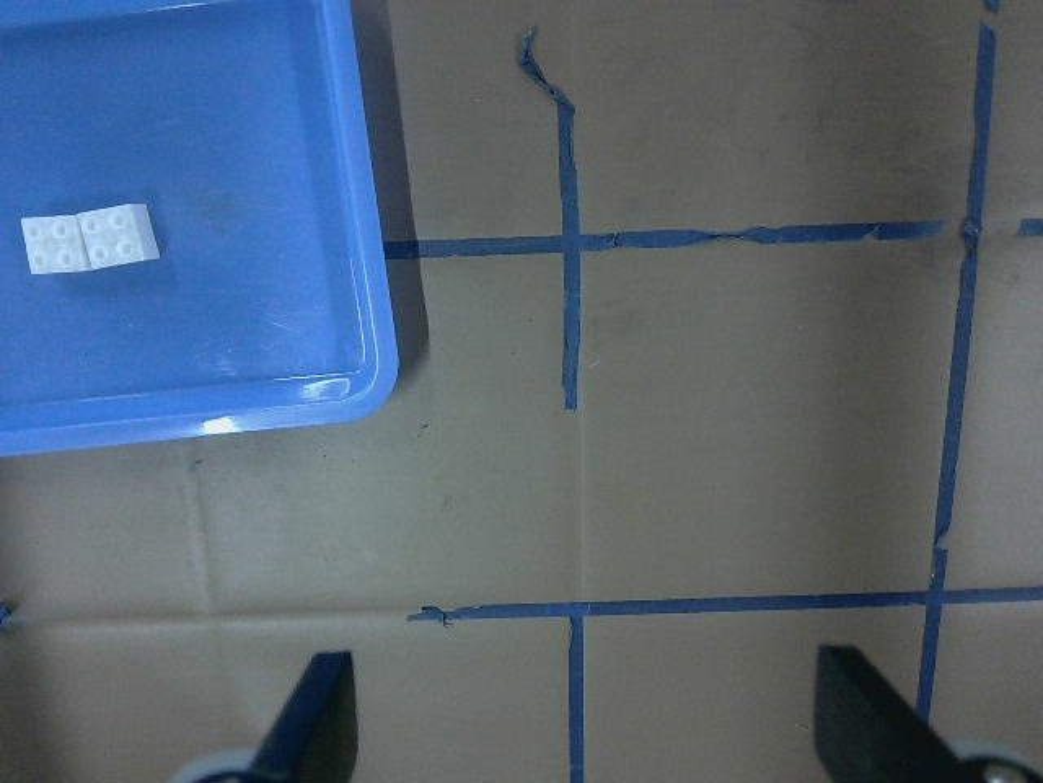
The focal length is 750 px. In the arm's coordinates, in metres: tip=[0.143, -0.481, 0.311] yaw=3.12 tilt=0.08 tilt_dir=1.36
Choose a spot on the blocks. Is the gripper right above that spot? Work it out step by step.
Blocks: at (90, 240)
Going straight down, the gripper lands at: (553, 399)
Gap right in the picture ≈ -0.265 m
Gap up in the picture ≈ 0.101 m
Picture right, in the arm's axes = (cos(yaw), sin(yaw)) = (cos(3.12), sin(3.12)) = (-1.000, 0.022)
Picture up, in the arm's axes = (-sin(yaw), cos(yaw)) = (-0.022, -1.000)
Move = gap right · picture right + gap up · picture up = -0.265 · (-1.000, 0.022) + 0.101 · (-0.022, -1.000) = (0.263, -0.107) m
New position = tip + move = (0.143, -0.481) + (0.263, -0.107) = (0.406, -0.588) m
Distance to move = √(0.263² + (-0.107)²) = 0.284 m
Lined up (within 0.02 m)? 0.284 ≥ 0.02, so no
